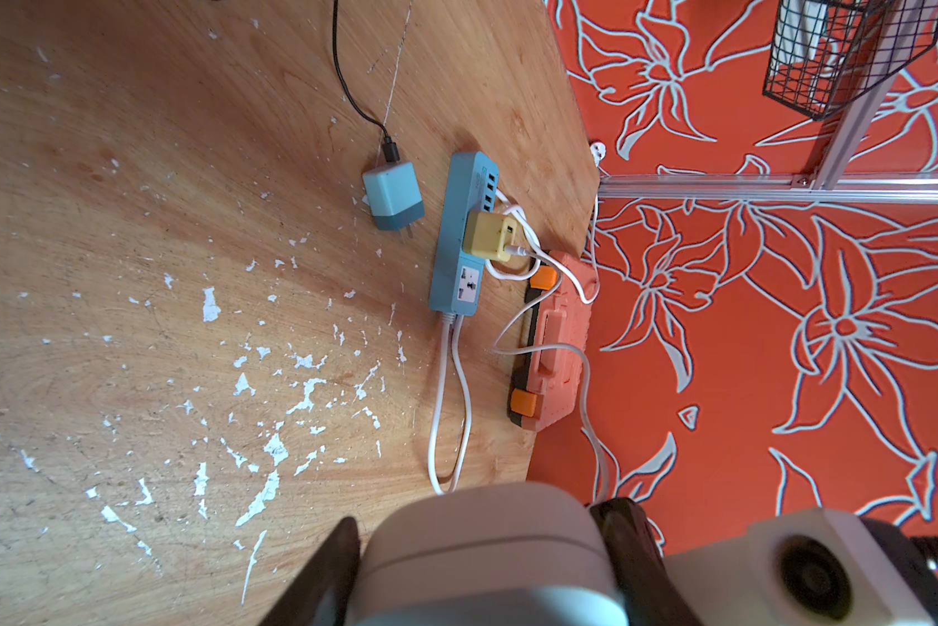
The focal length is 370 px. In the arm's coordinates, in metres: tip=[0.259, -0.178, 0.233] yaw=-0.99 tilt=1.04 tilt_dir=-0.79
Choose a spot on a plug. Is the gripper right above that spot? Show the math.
Plug: at (489, 228)
Going straight down, the gripper lands at: (138, 359)
Error right in the picture ≈ 0.261 m
Error up in the picture ≈ 0.052 m
Picture right, in the arm's axes = (cos(yaw), sin(yaw)) = (cos(-0.99), sin(-0.99)) = (0.549, -0.836)
Picture up, in the arm's axes = (-sin(yaw), cos(yaw)) = (0.836, 0.549)
Move = error right × picture right + error up × picture up = 0.261 × (0.549, -0.836) + 0.052 × (0.836, 0.549) = (0.187, -0.190) m
Goal = tip + move = (0.259, -0.178) + (0.187, -0.190) = (0.446, -0.368) m
Distance to move = √(0.187² + (-0.190)²) = 0.267 m
Lined up (within 0.02 m)? 0.267 ≥ 0.02, so no
